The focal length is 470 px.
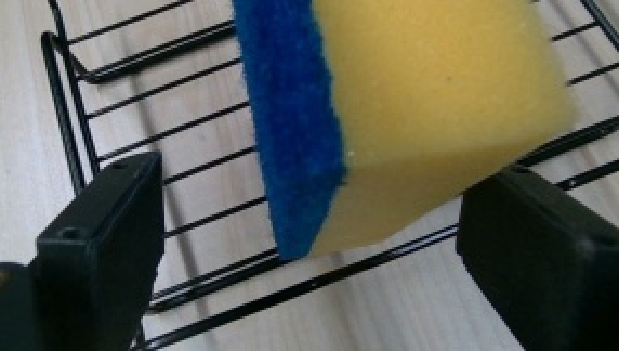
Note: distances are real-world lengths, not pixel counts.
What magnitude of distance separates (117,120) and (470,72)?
0.184 m

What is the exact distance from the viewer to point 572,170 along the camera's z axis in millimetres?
201

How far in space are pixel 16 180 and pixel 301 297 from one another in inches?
5.28

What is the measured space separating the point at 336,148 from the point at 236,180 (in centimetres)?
15.0

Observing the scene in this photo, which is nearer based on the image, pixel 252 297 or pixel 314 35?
pixel 314 35

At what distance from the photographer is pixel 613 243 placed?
0.231 ft

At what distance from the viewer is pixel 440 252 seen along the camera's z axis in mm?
190

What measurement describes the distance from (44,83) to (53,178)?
0.160ft

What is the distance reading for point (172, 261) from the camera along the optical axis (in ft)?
0.615

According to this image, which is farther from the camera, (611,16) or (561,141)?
(611,16)

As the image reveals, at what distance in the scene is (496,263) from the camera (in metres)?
0.092

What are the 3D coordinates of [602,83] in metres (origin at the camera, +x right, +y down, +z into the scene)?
(0.126, -0.040, 0.213)

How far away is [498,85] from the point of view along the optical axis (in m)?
0.054

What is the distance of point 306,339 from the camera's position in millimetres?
181

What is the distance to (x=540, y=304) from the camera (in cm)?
8.0

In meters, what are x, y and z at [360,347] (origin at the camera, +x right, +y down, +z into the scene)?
(0.018, 0.063, 0.180)

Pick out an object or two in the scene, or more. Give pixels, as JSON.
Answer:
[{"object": "black wire rack", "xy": [63, 109]}]

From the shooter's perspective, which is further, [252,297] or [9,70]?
[9,70]
